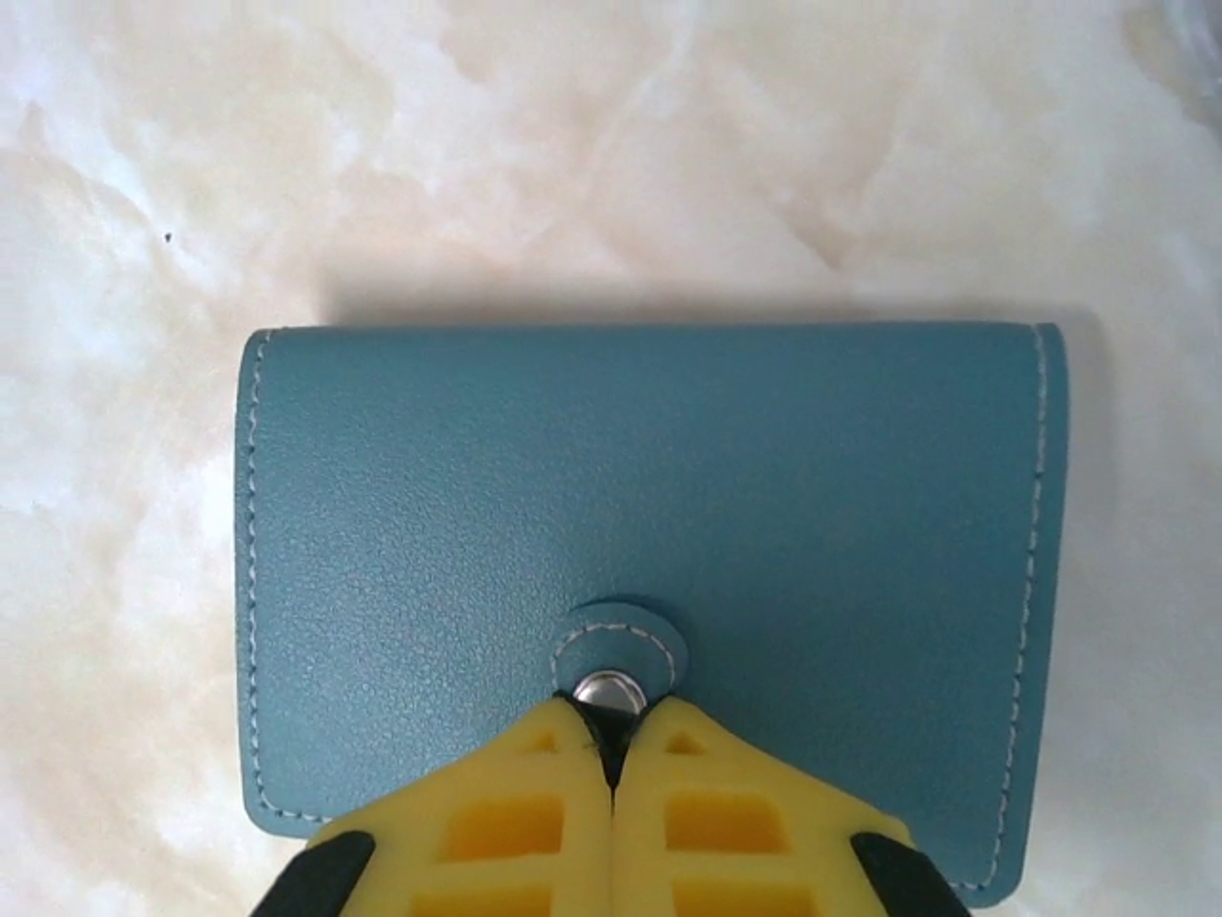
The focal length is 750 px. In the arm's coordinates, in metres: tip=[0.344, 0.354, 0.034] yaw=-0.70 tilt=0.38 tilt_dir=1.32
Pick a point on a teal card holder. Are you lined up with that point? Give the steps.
Teal card holder: at (629, 495)
Where the gripper would land: (640, 682)
Gap right in the image ≈ 0.001 m
Gap up in the image ≈ 0.031 m
Image right, in the arm's axes = (cos(yaw), sin(yaw)) = (cos(-0.70), sin(-0.70)) = (0.765, -0.644)
Image up, in the arm's axes = (-sin(yaw), cos(yaw)) = (0.644, 0.765)
Move = gap right * image right + gap up * image up = 0.001 * (0.765, -0.644) + 0.031 * (0.644, 0.765) = (0.021, 0.023) m
Target = tip + move = (0.344, 0.354) + (0.021, 0.023) = (0.365, 0.377) m
Length of the move = sqrt(0.021^2 + 0.023^2) = 0.031 m
Lined up (within 0.02 m)? 0.031 >= 0.02, so no
